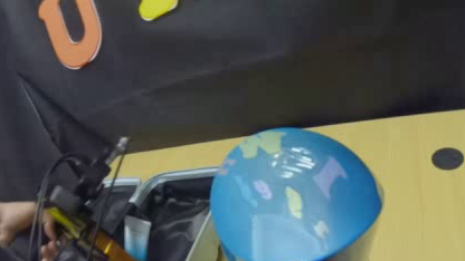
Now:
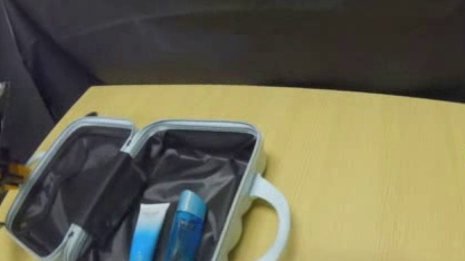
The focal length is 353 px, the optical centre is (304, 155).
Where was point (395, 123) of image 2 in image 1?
[365, 146]
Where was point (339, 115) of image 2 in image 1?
hidden
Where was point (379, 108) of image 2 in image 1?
[352, 136]
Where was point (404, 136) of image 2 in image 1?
[372, 157]
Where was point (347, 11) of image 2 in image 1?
[297, 53]
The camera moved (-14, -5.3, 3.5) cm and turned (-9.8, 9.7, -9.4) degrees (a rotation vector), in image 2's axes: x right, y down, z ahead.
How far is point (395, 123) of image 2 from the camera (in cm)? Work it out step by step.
Match in image 1: (365, 146)
Lens distortion: too large to triangulate
Estimated depth ≈ 58.6 cm
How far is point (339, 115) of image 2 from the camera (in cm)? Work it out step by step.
Match in image 1: hidden, so can't triangulate
Estimated depth ≈ 61.3 cm
